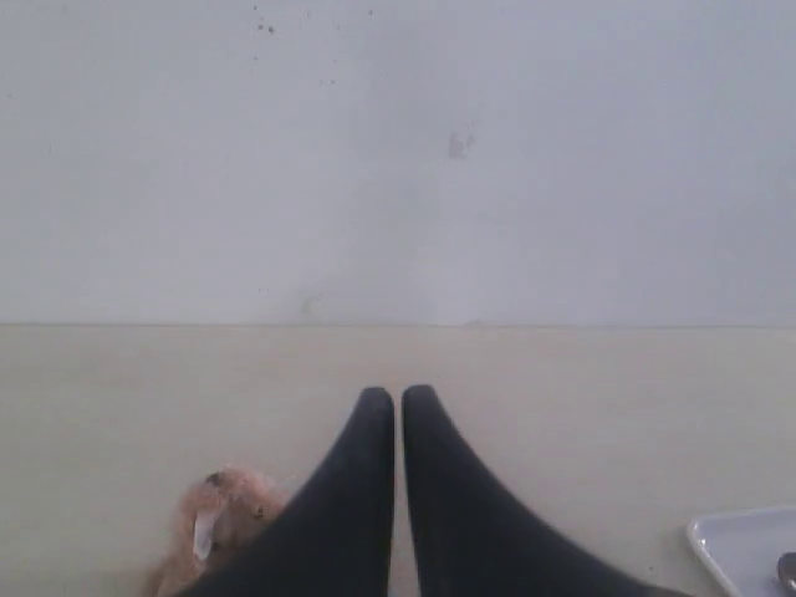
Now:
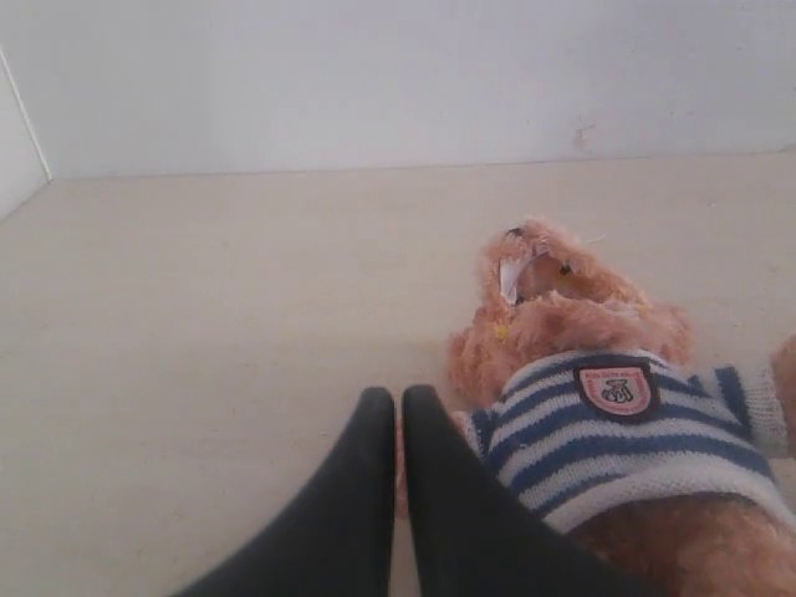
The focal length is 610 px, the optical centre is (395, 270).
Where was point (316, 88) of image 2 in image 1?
[28, 247]
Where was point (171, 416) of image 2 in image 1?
out of view
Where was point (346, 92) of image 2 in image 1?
[64, 253]
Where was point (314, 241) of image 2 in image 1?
[8, 428]
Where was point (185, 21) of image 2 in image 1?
out of view
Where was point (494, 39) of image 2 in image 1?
[226, 221]
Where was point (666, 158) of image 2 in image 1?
[380, 325]
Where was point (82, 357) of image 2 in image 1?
out of view
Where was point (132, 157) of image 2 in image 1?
out of view
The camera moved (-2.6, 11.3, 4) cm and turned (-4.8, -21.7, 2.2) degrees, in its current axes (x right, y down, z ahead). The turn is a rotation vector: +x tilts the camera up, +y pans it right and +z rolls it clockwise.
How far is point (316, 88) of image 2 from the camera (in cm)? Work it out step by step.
In image 1: (28, 247)
Lens distortion: small
With the camera's turn undone = (28, 247) rotated by (4.8, 21.7, -2.2) degrees = (292, 210)
Parallax in y = 210 − 88 = 122 px
Pixels from centre = 210 − 270 = -60 px
Depth = (focal length × move down − pixels from centre × move ahead) / parallax = (610 × 11.3 − (-60) × 4) / 122 = (6893 − (-240)) / 122 = 7133 / 122 = 58.5 cm
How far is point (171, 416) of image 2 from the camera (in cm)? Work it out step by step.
In image 1: out of view, so can't triangulate
Estimated depth ≈ 37.2 cm
